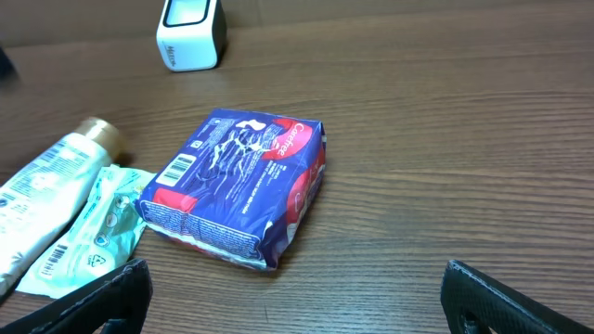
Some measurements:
Which one is closer to the lens, the green packet at [94, 249] or the white tube at [44, 194], in this image?
A) the green packet B) the white tube

A)

Estimate the purple pack at [225, 199]'s real width, not how big it looks in the image.
A) 0.06 metres B) 0.12 metres

B)

Give me the depth of the purple pack at [225, 199].
A) 0.44 metres B) 0.22 metres

B)

